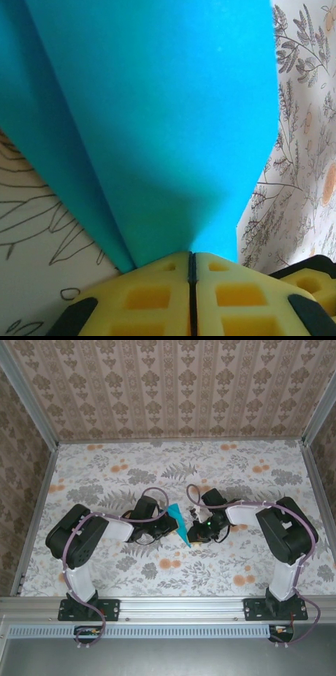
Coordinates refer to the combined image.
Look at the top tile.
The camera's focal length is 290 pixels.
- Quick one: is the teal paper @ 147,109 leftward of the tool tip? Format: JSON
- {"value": true}
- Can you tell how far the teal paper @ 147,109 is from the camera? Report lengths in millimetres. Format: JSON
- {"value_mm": 68}
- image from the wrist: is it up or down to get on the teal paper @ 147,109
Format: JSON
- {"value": "up"}
